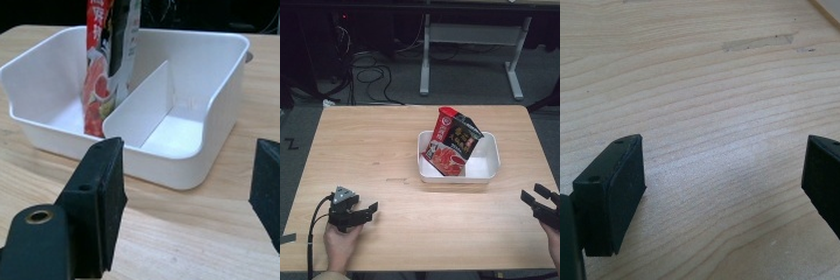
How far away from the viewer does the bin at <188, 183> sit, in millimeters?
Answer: 265 millimeters
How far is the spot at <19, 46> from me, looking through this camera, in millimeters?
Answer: 656 millimeters
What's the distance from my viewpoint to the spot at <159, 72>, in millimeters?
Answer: 338 millimeters
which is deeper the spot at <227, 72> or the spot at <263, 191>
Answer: the spot at <227, 72>
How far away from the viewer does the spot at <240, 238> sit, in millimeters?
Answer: 236 millimeters
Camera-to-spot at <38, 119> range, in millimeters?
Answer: 381 millimeters
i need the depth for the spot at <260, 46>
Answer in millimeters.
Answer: 475 millimeters
